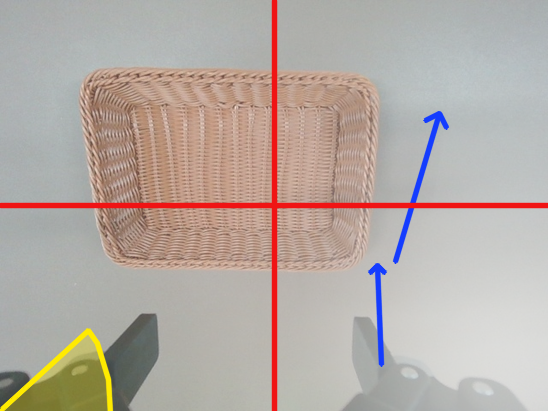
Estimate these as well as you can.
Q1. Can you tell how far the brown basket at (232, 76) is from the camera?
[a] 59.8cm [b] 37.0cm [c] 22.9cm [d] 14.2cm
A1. [b]

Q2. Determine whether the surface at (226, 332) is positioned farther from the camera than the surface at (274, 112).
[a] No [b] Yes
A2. [b]

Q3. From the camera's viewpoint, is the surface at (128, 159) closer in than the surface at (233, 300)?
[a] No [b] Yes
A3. [b]

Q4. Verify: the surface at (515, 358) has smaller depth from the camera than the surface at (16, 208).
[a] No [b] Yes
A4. [a]

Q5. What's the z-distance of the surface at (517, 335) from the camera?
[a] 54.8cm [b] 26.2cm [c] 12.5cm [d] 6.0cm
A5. [a]

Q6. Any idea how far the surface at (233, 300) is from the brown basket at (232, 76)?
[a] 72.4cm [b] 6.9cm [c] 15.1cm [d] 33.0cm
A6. [d]

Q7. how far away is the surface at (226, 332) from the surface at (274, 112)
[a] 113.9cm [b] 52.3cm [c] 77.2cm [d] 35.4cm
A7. [d]

